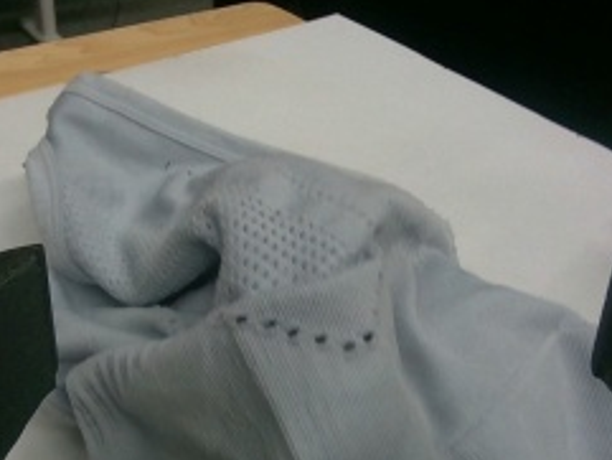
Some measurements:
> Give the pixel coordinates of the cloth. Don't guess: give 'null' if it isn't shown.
(306, 362)
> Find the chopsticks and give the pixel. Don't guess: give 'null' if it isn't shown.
null
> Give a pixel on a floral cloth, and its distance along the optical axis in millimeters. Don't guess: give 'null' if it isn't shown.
null
